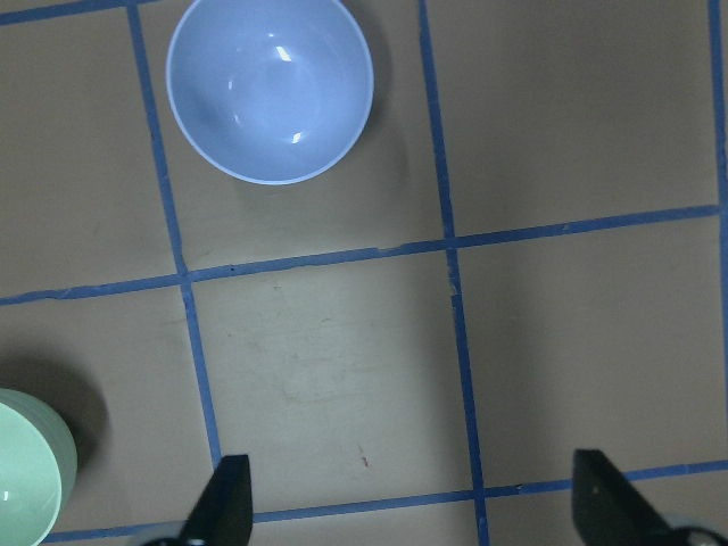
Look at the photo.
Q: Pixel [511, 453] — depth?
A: approx. 50 centimetres
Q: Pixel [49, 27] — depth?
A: approx. 45 centimetres
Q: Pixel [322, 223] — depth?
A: approx. 47 centimetres
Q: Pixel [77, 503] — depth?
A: approx. 51 centimetres
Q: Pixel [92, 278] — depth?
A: approx. 48 centimetres
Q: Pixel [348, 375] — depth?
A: approx. 49 centimetres
